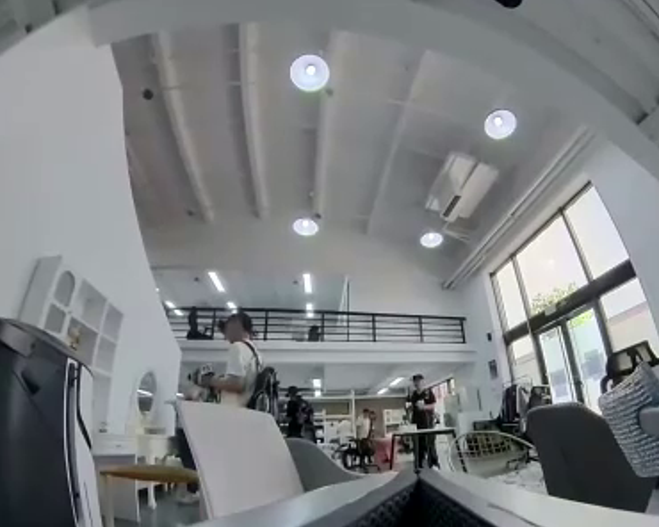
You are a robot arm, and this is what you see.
depth at the spot at pixel x=312, y=161: 5.9 metres
the spot at pixel x=535, y=173 camera range: 4.0 metres
the spot at pixel x=214, y=162 z distance from camera: 6.0 metres
